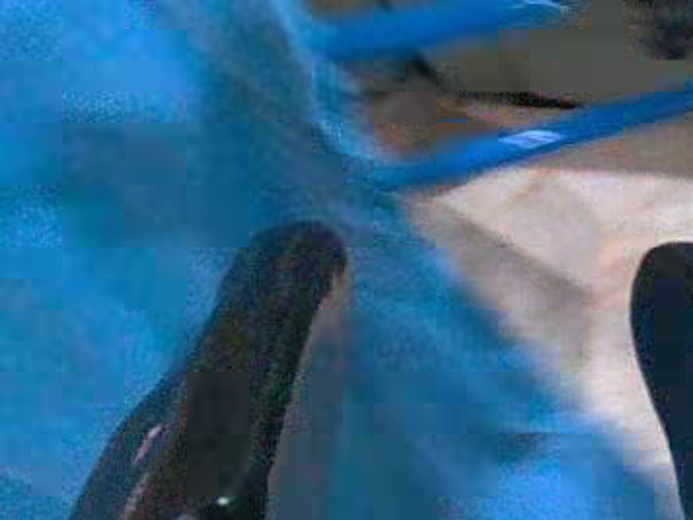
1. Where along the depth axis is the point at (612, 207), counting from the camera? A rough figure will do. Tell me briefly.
Maybe 40 in.
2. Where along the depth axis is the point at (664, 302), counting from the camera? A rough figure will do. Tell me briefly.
Maybe 4 in.
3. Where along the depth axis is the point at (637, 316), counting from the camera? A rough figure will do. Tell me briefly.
Maybe 4 in.
